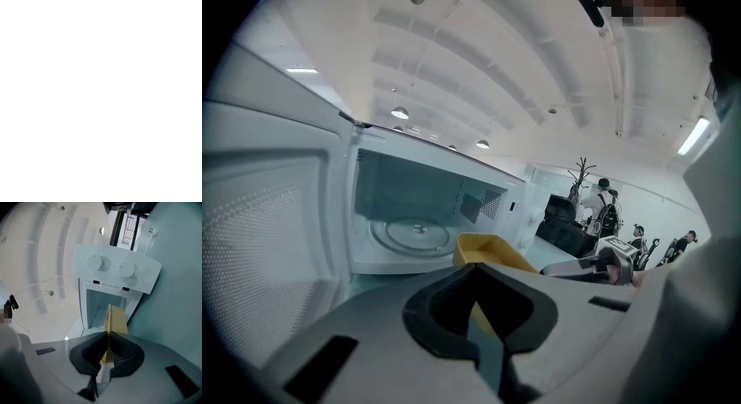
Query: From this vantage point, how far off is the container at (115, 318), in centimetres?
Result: 13.5 cm.
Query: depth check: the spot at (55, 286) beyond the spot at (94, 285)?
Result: Yes.
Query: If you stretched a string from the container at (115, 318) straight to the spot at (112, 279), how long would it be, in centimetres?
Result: 10.2 cm.
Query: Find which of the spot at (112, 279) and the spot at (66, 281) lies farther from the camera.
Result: The spot at (66, 281).
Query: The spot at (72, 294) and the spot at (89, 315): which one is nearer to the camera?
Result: The spot at (89, 315).
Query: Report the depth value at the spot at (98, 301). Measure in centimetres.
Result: 55.5 cm.
